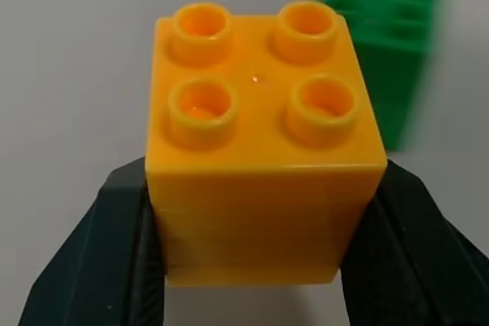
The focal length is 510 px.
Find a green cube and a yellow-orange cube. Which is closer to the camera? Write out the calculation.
Green cube: pixel (386, 5), depth ≈ 12.4 cm
Yellow-orange cube: pixel (267, 154), depth ≈ 7.0 cm
Comparison: 7.0 < 12.4
Answer: yellow-orange cube
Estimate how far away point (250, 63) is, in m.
0.082
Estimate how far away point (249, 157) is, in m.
0.070
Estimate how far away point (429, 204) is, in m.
0.071
